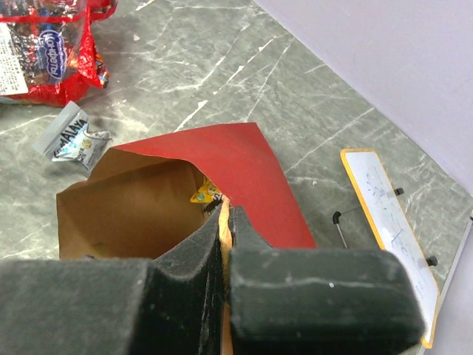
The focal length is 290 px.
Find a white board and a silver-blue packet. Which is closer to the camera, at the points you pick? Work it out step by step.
White board: at (392, 214), depth ≈ 49.8 cm
Silver-blue packet: at (72, 136), depth ≈ 43.7 cm
Depths: 43.7 < 49.8
Closer: silver-blue packet
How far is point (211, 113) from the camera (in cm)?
54.6
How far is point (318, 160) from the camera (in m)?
0.582
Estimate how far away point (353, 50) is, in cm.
60.2
